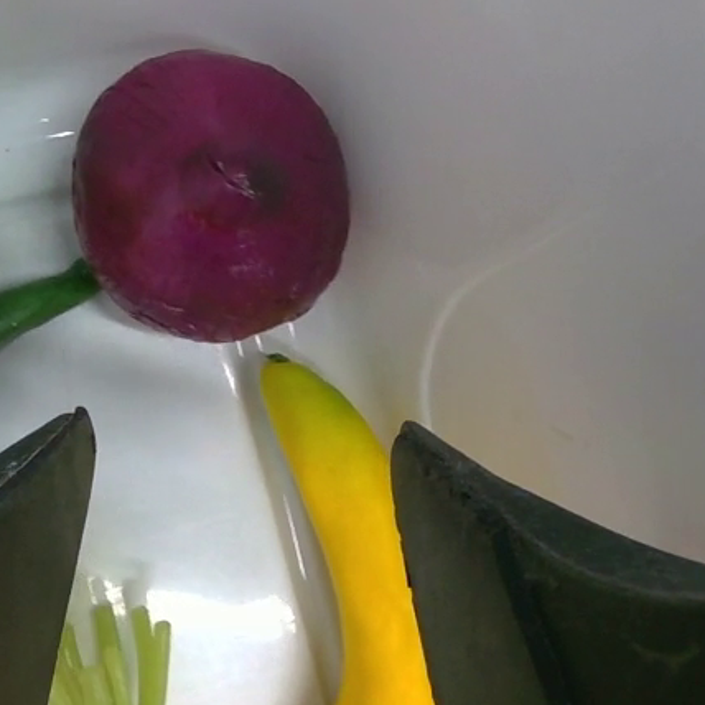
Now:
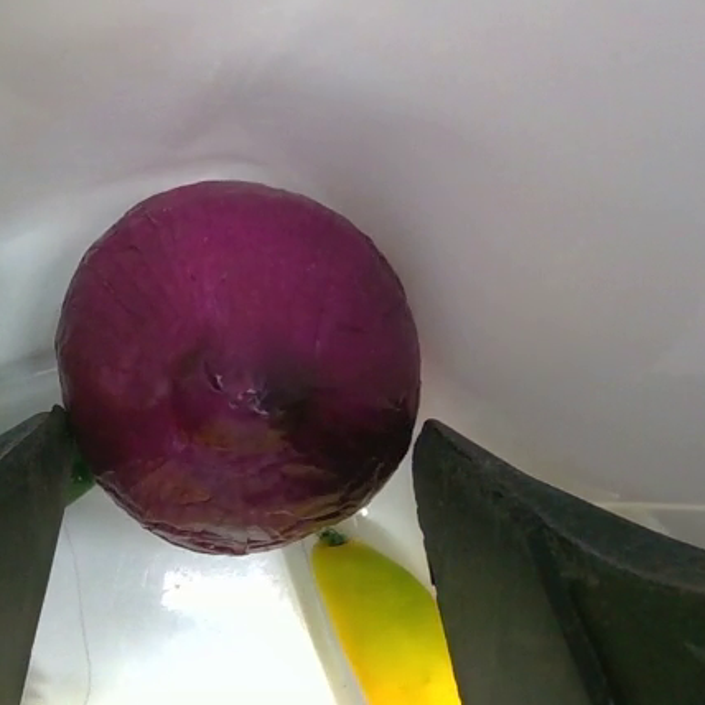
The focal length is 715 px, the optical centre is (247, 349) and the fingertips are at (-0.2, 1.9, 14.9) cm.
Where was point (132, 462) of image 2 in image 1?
[138, 242]
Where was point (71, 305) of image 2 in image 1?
[89, 130]
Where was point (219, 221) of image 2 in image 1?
[215, 68]
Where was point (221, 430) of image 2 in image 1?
[218, 210]
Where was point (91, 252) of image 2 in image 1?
[106, 93]
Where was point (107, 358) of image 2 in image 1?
[124, 160]
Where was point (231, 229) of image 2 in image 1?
[225, 74]
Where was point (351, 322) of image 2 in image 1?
[310, 153]
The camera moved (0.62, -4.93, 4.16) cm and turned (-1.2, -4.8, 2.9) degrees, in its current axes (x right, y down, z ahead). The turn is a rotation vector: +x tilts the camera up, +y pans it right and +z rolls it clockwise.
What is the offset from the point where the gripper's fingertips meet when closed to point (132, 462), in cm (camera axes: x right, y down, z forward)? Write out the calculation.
Same point in image 1: (138, 242)
Lens distortion: small
With the camera's turn undone = (138, 242) rotated by (1.2, 4.8, -2.9) degrees = (193, 232)
Disparity in y = 232 - 462 = -230 px
Pixels from centre = 232 - 349 = -117 px
Depth = (focal length * move down - pixels from centre * move ahead) / disparity = (715 * (-4.93) - (-117) * 4.16) / (-230) = (-3524.95 - (-486.72)) / (-230) = -3038.23 / (-230) = 13.2 cm
Right of the camera = (x - centre x) * depth / focal length = (132 - 247) * 13.2 / 715 = -2.1 cm
Down from the camera = (y - centre y) * depth / focal length = (462 - 349) * 13.2 / 715 = 2.1 cm
From the fingertips = (right, down, depth) - fingertips = (-2.1, 2.1, 13.2) - (-0.2, 1.9, 14.9) = (-1.9, 0.2, -1.7) cm
Would closing now pinch that exact spot? maybe
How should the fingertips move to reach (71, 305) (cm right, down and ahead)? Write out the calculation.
Same point in image 1: (89, 130)
Lens distortion: small
With the camera's turn undone = (89, 130) rotated by (1.2, 4.8, -2.9) degrees = (139, 124)
Disparity in y = 124 - 305 = -181 px
Pixels from centre = 124 - 349 = -225 px
Depth = (focal length * move down - pixels from centre * move ahead) / disparity = (715 * (-4.93) - (-225) * 4.16) / (-181) = (-3524.95 - (-936)) / (-181) = -2588.95 / (-181) = 14.3 cm
Right of the camera = (x - centre x) * depth / focal length = (71 - 247) * 14.3 / 715 = -3.5 cm
Down from the camera = (y - centre y) * depth / focal length = (305 - 349) * 14.3 / 715 = -0.9 cm
From the fingertips = (right, down, depth) - fingertips = (-3.5, -0.9, 14.3) - (-0.2, 1.9, 14.9) = (-3.3, -2.8, -0.6) cm
Would closing now pinch that exact spot? no
